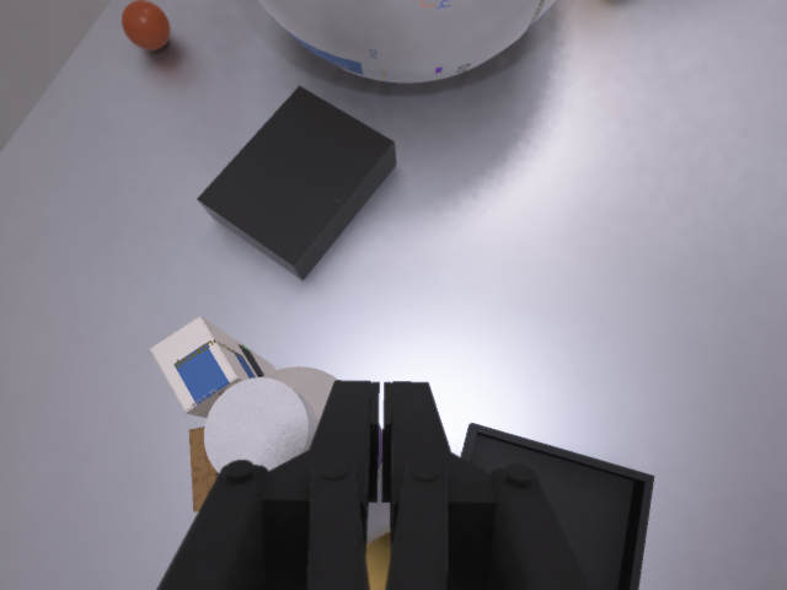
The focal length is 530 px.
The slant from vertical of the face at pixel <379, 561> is 90 degrees.
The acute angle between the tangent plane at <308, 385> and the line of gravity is 24 degrees.
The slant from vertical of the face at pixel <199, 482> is 89 degrees.
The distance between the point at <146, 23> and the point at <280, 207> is 17.8 centimetres.
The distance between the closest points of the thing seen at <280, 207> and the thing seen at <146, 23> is 11.8 centimetres.
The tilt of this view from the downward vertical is 18 degrees.
